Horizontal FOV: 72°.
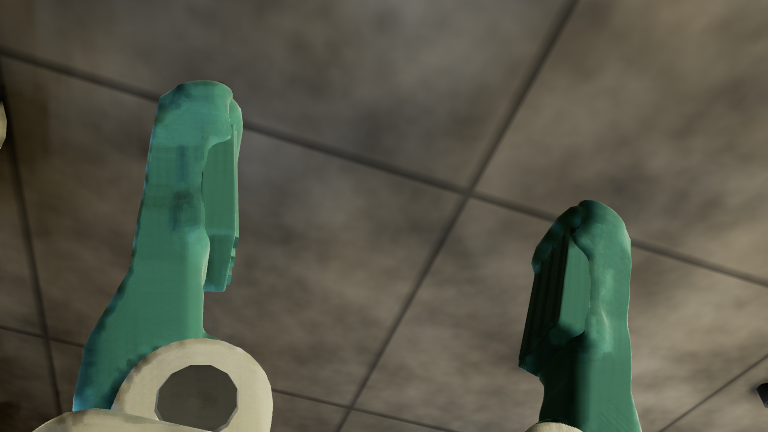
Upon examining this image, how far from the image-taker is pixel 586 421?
8.0 centimetres

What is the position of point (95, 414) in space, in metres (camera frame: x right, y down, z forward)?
(-0.025, 0.017, 0.045)

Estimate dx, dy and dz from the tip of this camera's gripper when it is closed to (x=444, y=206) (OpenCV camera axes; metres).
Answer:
(0.051, 0.000, 0.361)

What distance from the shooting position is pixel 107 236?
54.0 cm

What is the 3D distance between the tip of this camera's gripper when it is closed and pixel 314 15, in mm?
294

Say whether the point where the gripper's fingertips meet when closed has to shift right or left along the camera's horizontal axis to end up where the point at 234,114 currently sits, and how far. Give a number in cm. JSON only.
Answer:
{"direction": "left", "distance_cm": 3.4}

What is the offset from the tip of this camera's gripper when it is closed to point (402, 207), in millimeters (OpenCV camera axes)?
(13, 0, 365)

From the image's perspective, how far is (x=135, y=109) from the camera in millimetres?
440

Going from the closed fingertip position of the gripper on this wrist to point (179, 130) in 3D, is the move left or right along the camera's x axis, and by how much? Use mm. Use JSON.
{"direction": "left", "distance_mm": 41}

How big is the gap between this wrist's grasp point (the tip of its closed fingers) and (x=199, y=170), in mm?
47

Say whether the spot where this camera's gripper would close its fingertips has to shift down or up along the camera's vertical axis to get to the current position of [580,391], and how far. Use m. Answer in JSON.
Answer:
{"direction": "down", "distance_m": 0.037}

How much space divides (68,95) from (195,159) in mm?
419

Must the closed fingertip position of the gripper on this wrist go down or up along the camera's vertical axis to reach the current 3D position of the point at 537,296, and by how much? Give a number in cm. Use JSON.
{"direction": "down", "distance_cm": 2.6}

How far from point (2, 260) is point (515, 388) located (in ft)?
2.008

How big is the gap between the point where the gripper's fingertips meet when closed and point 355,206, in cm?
36.9

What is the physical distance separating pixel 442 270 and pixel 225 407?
48.3 cm

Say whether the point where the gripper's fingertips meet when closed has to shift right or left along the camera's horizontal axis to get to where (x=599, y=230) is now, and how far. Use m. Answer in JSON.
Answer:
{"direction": "right", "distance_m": 0.042}

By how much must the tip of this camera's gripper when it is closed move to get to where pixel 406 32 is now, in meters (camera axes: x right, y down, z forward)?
(0.012, -0.124, 0.259)

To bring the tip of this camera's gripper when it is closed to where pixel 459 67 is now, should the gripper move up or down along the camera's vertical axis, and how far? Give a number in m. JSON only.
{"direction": "up", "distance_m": 0.103}

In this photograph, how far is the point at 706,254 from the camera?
0.498 meters
